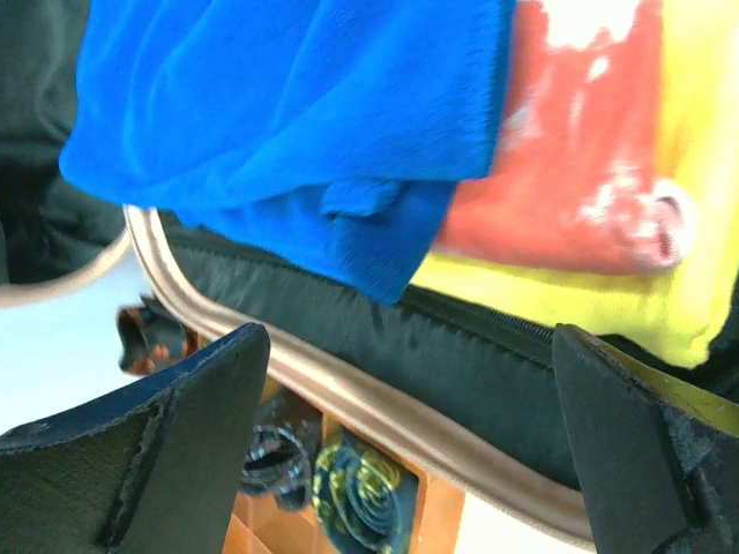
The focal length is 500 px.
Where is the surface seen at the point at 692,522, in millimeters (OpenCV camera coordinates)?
(51, 39, 74)

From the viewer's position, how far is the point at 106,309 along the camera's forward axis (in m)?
0.513

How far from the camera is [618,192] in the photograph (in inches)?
4.43

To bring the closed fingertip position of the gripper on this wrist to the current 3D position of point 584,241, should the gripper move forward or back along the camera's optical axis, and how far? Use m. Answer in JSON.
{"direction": "back", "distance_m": 0.030}

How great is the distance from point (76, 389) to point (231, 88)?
415mm

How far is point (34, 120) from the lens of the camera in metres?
0.403

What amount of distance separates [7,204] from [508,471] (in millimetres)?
407

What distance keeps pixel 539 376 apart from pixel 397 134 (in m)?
0.101

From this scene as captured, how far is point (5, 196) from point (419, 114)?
0.385 metres

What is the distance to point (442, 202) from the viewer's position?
0.152 metres

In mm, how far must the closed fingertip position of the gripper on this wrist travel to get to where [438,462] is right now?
60

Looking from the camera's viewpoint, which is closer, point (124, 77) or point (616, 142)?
point (616, 142)

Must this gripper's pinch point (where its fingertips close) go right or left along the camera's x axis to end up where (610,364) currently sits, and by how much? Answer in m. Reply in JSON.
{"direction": "right", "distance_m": 0.042}

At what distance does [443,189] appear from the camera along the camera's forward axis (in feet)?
0.492

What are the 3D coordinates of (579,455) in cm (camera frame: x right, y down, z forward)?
(5.4, 4.6, 12.5)

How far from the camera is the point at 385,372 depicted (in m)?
0.221

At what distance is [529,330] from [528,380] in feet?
0.060

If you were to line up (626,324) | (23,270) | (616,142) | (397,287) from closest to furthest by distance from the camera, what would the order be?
(616,142), (626,324), (397,287), (23,270)

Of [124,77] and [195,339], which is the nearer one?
[124,77]

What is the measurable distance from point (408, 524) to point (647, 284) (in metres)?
0.215

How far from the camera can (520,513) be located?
0.159 meters

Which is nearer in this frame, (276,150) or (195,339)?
(276,150)

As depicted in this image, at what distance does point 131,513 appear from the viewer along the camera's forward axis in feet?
0.267

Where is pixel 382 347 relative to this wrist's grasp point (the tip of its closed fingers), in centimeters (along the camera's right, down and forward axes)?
(-0.6, 1.3, 7.9)

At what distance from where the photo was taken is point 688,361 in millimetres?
132

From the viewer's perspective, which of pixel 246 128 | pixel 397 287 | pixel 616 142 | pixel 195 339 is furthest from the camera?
pixel 195 339

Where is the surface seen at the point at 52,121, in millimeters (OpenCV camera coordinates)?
(-247, -122, 407)
